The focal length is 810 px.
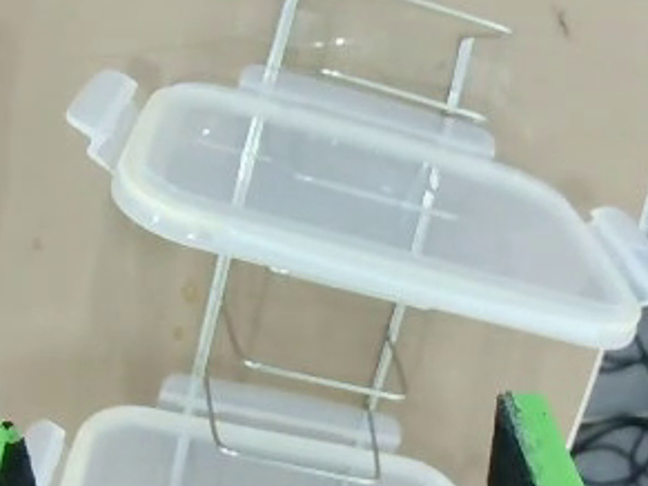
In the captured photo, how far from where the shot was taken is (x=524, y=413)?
12.5 centimetres

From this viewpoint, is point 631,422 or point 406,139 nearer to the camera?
point 406,139

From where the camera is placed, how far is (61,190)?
37.4 cm

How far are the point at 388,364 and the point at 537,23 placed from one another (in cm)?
18.7

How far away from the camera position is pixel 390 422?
418mm

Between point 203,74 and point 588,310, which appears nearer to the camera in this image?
point 588,310

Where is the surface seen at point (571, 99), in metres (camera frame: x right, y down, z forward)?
(0.125, -0.072, 0.393)

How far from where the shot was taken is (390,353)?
40.8 centimetres

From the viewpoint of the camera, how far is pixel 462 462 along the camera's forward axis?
429mm

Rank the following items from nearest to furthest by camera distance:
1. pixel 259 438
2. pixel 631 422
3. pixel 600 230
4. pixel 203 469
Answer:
1. pixel 600 230
2. pixel 203 469
3. pixel 259 438
4. pixel 631 422

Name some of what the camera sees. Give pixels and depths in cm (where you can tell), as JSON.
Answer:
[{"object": "careless reach may knock lids", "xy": [359, 215]}, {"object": "rack", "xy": [210, 346], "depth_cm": 39.8}]

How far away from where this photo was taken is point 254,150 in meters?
0.30

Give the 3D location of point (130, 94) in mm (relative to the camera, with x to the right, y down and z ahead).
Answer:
(-71, -55, 289)

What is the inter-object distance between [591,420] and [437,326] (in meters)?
1.19

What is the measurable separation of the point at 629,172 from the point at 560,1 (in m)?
0.10

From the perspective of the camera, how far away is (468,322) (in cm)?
41.1

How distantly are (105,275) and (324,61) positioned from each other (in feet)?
0.48

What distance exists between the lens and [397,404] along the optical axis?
1.365 feet
